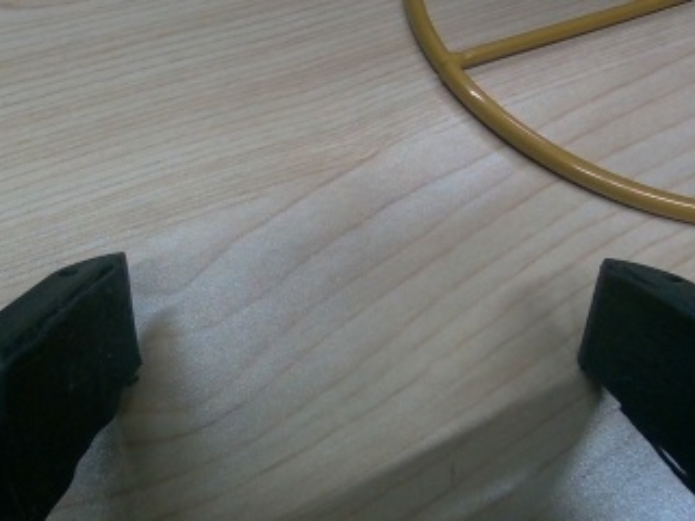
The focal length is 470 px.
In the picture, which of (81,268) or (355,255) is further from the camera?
(355,255)

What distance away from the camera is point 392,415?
0.091 meters

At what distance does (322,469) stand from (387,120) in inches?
3.30

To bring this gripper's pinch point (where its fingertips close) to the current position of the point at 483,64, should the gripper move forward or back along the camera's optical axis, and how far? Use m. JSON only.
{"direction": "forward", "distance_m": 0.020}

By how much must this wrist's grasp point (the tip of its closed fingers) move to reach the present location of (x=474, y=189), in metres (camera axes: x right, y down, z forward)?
(0.028, -0.023, 0.001)

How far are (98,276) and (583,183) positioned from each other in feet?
0.346

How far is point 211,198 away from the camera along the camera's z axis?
108 millimetres

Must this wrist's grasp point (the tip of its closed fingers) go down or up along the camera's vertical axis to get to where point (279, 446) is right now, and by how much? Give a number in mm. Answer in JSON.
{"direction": "down", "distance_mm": 28}

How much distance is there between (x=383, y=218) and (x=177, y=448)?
0.064m

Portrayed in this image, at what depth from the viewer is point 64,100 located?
0.386 feet

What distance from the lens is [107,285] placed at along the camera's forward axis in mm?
70

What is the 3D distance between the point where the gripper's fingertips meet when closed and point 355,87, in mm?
54

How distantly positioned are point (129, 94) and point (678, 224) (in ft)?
0.457

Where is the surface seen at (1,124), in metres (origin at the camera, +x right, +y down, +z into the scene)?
(-0.089, -0.035, 0.113)

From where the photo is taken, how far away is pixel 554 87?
131 millimetres

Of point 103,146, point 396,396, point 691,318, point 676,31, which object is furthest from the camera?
point 676,31

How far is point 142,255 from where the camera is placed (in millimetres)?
101

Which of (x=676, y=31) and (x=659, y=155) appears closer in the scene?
(x=659, y=155)

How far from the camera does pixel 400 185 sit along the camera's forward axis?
0.372ft

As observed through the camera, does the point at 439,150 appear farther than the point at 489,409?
Yes

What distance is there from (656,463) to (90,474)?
10.4 centimetres

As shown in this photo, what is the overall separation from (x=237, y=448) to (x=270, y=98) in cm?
8.6

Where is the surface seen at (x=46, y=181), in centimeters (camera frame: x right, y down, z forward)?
(-7.2, -1.9, 10.7)

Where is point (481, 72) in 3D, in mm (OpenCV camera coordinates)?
(36, -52, 131)

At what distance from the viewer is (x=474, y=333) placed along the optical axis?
9.9cm

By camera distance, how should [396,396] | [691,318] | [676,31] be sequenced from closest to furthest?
[691,318], [396,396], [676,31]

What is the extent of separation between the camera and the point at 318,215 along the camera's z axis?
0.108 metres
